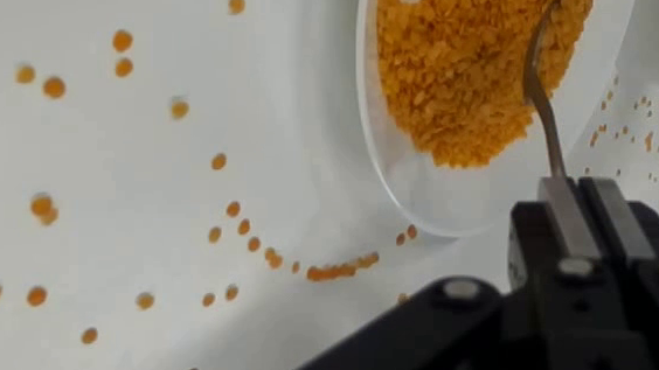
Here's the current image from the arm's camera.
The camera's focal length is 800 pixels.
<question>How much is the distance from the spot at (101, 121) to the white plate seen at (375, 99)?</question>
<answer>8.4 cm.</answer>
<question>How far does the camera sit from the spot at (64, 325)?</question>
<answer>20.0 cm.</answer>
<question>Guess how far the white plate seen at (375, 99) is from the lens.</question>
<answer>23.8 cm.</answer>
